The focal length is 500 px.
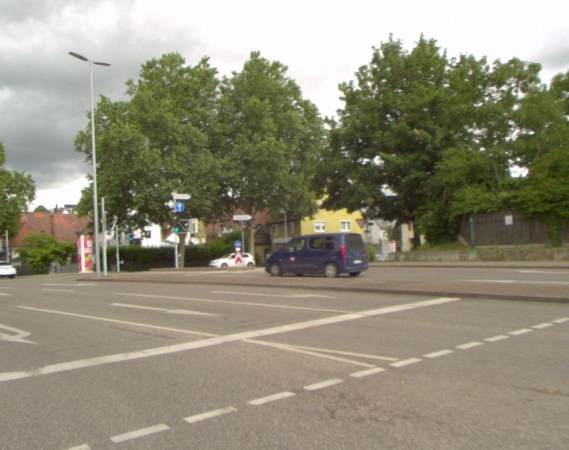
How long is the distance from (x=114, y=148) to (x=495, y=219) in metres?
31.3

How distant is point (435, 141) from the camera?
2794 centimetres

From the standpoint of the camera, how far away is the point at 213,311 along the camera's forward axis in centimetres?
1281

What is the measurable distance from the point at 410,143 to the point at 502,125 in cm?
535

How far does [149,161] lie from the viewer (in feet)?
133

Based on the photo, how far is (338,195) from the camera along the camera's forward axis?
3627 centimetres

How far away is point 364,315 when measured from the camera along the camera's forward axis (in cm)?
1113

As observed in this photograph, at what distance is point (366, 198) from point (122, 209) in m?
24.8

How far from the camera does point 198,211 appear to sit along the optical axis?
46446 millimetres

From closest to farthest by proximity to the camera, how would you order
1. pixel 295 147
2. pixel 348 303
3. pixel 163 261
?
pixel 348 303
pixel 295 147
pixel 163 261

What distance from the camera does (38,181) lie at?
55.8 meters

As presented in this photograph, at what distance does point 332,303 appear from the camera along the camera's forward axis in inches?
517

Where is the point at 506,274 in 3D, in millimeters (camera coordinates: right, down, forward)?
(8275, 1888, 18766)

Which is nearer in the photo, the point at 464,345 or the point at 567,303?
the point at 464,345

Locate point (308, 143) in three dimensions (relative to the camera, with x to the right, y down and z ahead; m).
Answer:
(2.35, -8.16, 51.60)

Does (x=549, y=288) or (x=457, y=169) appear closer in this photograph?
(x=549, y=288)

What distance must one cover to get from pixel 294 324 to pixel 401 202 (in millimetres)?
27298

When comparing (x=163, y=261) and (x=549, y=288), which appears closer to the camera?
(x=549, y=288)

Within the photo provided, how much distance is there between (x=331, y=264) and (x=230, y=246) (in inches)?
1565

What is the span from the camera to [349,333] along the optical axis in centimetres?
907

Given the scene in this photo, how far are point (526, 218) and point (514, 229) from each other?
894 millimetres

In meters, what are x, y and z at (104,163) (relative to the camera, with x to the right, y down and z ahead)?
(-18.28, -6.14, 50.59)

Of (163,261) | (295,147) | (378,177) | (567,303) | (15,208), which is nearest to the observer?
(567,303)
